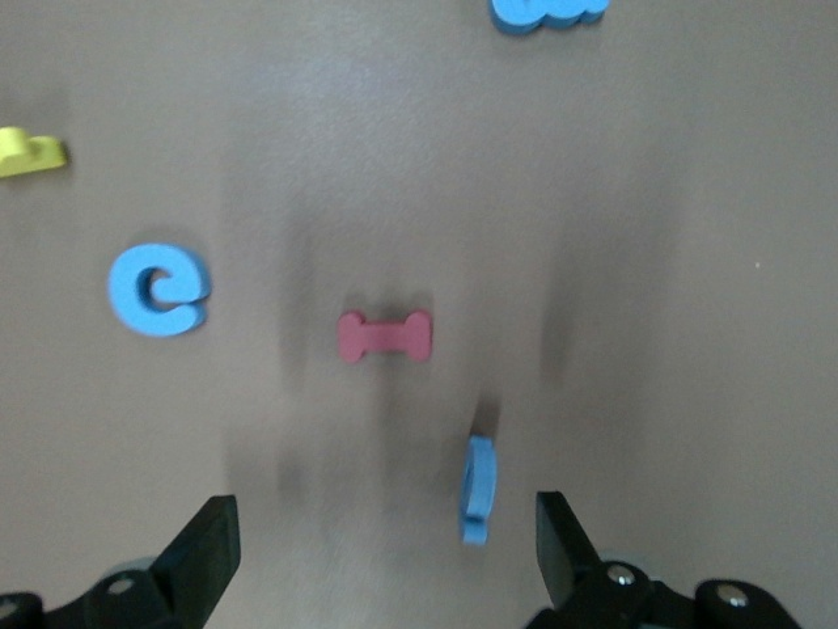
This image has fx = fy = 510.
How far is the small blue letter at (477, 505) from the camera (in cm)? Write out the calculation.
True size: about 3.7 cm
Edge pixels: (473, 545), (484, 436)
Size in pixels = sqrt((484 - 473)^2 + (545 - 436)^2) = 110 px
Depth = focal length * true size / size in pixels = 510 * 3.7 / 110 = 17.2 cm
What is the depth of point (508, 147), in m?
0.17
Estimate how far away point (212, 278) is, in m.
0.18
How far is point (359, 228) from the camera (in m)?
0.18
